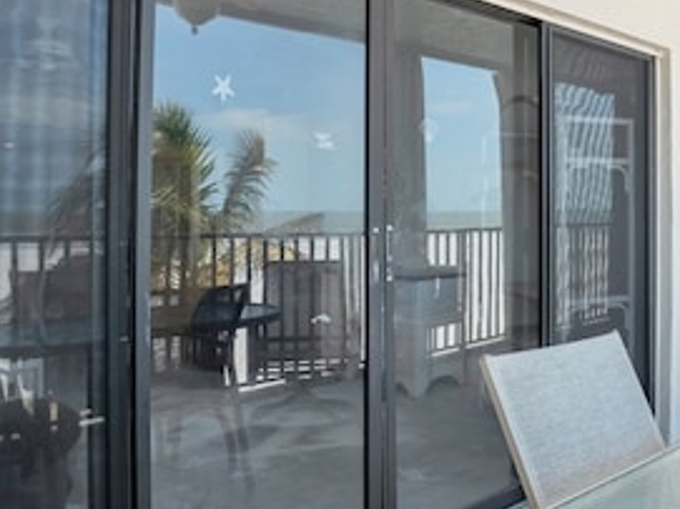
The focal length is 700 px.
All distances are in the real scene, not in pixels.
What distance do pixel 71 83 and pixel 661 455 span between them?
1.83m

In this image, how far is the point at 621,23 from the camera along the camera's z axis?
129 inches

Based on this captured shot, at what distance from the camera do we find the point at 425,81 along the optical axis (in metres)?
2.74

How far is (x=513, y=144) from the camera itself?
3057mm

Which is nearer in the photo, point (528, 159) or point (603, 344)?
point (603, 344)

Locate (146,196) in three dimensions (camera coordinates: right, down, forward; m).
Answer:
(-0.52, -0.17, 2.09)

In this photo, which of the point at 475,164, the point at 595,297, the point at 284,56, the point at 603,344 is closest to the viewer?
the point at 603,344

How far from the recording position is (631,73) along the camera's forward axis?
3577mm

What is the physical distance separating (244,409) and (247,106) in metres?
0.99

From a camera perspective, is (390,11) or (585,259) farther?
(585,259)

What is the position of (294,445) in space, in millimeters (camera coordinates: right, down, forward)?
(-130, 647, 2521)

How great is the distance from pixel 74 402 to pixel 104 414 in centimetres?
8

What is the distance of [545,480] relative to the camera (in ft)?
5.55

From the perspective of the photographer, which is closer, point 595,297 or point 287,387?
point 287,387

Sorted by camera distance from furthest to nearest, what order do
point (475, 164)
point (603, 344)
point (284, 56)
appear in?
point (475, 164) > point (284, 56) > point (603, 344)

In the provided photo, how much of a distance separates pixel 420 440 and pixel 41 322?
4.89 feet

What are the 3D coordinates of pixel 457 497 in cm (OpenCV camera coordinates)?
(52, 102, 298)

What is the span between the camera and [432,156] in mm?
2783

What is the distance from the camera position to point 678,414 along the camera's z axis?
12.3 ft

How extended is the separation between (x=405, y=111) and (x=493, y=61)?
587 millimetres

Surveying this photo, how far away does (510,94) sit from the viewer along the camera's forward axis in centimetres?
303

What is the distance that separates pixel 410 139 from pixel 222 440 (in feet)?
4.13

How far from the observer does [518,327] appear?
314 centimetres
